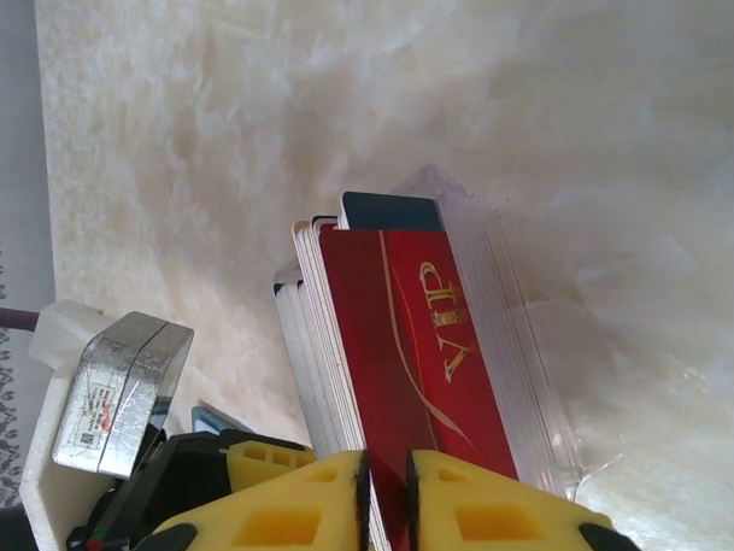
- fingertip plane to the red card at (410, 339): 0.029 metres
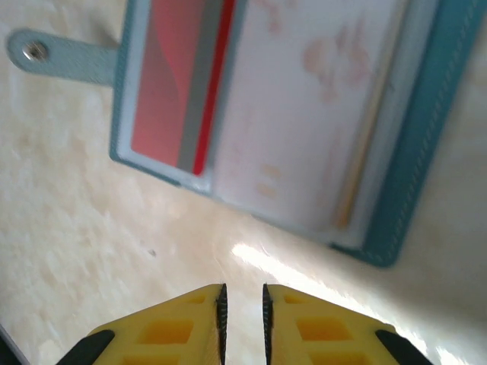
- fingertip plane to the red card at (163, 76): 0.081 metres
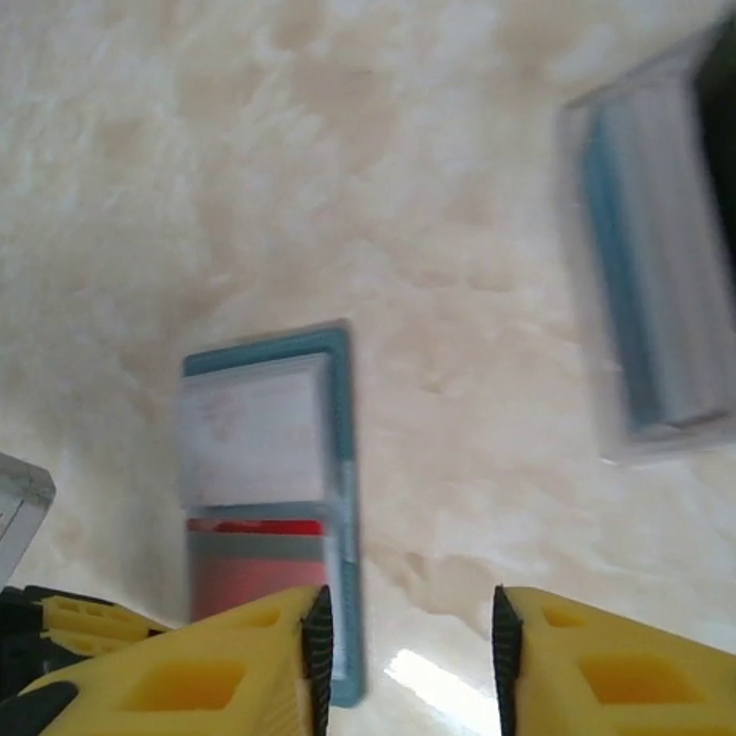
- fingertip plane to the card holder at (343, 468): 0.157 metres
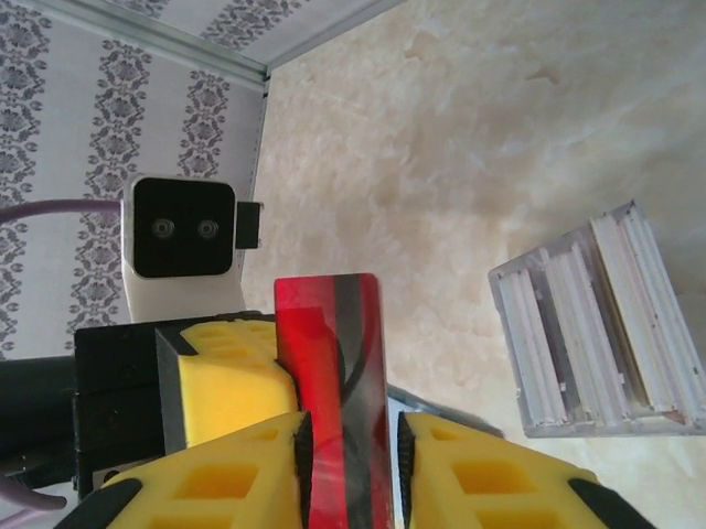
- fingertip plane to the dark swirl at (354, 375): 0.012 metres
